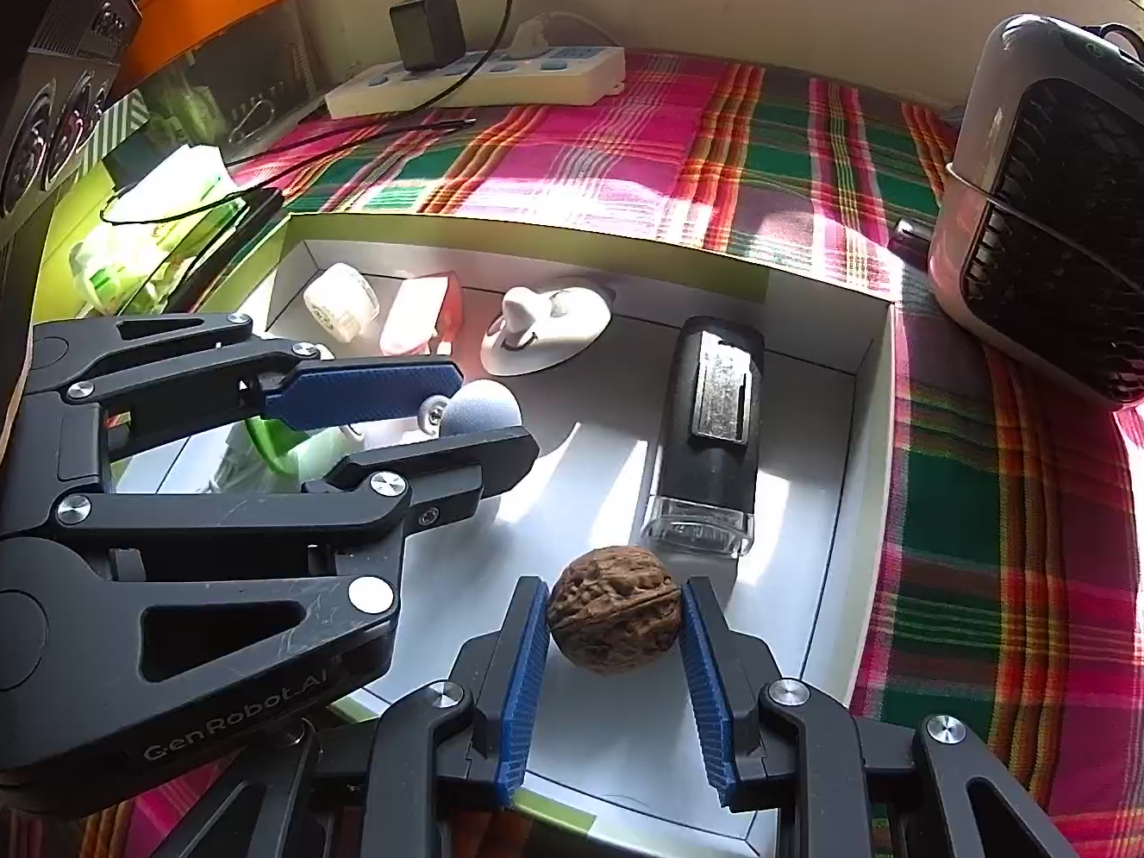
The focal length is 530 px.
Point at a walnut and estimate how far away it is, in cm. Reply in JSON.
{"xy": [614, 603], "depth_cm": 10.6}
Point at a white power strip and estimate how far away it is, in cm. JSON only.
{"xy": [571, 73], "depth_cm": 28.0}
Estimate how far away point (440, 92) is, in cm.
31.2
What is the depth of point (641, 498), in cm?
14.7
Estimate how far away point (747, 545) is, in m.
0.126
